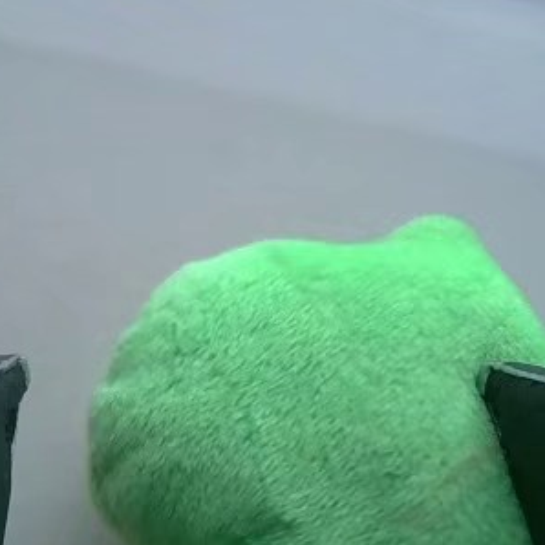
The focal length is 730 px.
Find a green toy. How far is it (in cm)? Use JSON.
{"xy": [300, 478], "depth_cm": 9.1}
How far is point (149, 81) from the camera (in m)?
0.182
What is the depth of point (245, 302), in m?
0.105
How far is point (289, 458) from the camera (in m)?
0.092
